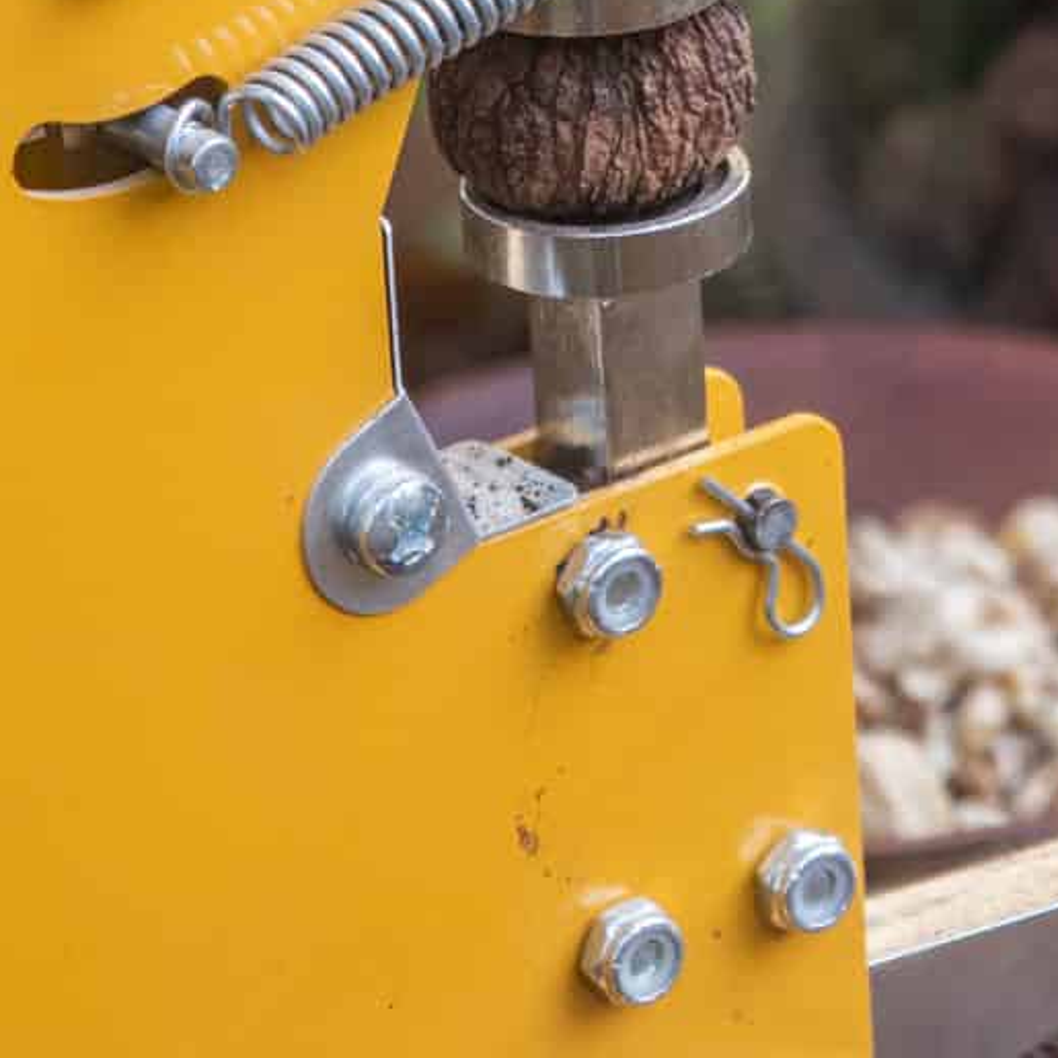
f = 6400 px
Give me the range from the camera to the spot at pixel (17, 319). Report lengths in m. About 0.624m
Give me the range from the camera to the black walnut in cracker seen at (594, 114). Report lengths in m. About 0.665m
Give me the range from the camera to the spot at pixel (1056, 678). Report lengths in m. About 0.905m
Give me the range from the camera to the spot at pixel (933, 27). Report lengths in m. About 0.968m
